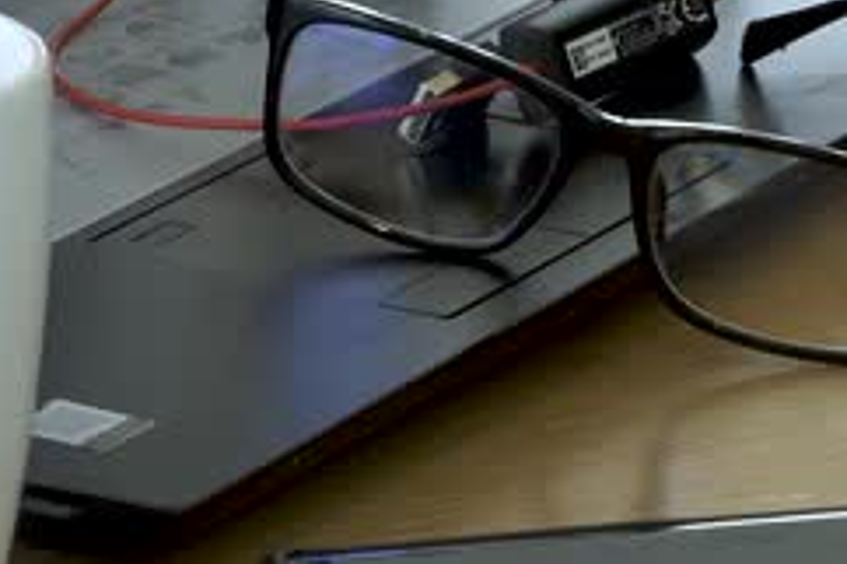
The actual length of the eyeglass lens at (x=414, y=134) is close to 2 inches.
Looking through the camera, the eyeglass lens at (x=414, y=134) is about 34 inches away.
